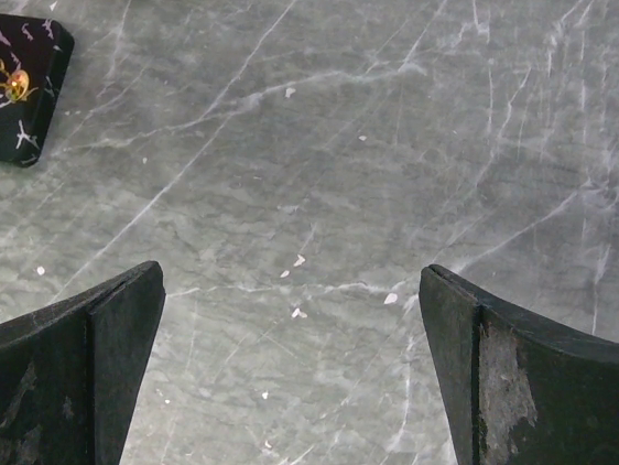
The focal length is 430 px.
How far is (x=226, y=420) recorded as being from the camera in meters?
0.34

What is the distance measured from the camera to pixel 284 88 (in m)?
0.37

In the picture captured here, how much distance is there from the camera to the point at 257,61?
1.250 feet

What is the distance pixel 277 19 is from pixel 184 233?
209 mm

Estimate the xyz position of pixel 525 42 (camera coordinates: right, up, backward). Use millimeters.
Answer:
(182, 160, -358)

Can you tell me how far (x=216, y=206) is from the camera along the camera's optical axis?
0.36 m

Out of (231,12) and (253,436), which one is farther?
(231,12)

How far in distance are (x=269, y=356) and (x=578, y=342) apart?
0.28 m

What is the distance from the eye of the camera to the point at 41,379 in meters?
0.08

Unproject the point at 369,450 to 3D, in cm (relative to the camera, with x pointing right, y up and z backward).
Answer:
(4.4, -16.1, -32.4)

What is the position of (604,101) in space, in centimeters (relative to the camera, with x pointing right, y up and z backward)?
(23.8, 10.5, -34.4)

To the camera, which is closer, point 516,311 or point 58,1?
point 516,311

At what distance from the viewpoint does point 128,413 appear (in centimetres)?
12.0

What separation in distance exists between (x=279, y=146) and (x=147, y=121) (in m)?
0.12

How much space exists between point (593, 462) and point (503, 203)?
0.30 meters

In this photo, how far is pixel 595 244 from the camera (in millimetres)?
329

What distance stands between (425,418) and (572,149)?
0.783 feet

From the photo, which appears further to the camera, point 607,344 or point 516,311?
point 516,311

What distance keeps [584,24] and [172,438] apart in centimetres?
47.5

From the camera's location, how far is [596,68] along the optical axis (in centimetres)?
34.8

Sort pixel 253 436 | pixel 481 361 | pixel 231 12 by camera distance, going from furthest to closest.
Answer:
pixel 231 12
pixel 253 436
pixel 481 361

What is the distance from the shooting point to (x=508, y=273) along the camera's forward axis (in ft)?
1.09

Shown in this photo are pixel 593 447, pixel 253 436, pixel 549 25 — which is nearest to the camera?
pixel 593 447
